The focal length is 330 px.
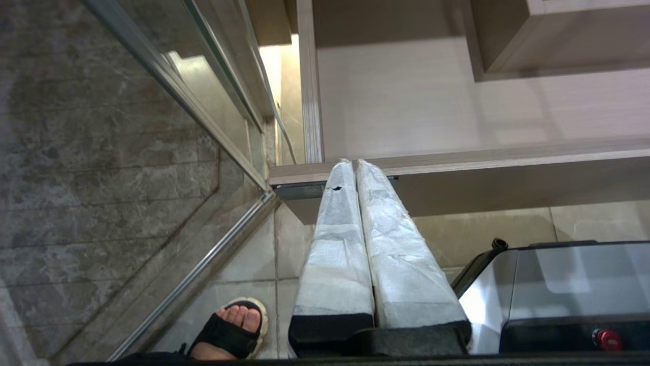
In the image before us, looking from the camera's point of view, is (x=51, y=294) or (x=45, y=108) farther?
(x=45, y=108)

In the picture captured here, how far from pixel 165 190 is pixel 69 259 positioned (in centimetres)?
18.4

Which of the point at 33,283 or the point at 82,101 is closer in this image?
the point at 33,283

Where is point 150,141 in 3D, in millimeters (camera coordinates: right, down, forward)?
(-306, -81, 603)

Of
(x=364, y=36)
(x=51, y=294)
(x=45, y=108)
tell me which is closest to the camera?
(x=364, y=36)

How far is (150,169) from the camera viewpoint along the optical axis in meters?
0.587

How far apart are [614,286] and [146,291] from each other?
24.64 inches

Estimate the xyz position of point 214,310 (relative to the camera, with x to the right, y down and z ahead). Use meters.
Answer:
(-0.169, 0.204, 0.534)

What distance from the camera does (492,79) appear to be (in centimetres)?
41.5

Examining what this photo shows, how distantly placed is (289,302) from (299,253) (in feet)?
0.267

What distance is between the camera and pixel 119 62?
2.102 ft

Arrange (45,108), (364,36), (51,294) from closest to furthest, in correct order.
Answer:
(364,36) → (51,294) → (45,108)

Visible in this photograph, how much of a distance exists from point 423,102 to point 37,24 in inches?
29.99

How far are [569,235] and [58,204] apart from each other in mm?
884

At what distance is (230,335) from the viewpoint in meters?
0.479

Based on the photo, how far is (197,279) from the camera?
52.7 centimetres

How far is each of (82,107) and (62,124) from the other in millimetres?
48

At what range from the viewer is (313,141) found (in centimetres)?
28.2

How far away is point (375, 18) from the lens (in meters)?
0.446

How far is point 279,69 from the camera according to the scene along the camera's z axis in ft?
2.186

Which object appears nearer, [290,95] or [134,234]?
[134,234]

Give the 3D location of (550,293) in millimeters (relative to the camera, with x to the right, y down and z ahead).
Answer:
(254, 118, 351)

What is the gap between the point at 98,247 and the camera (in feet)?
1.789
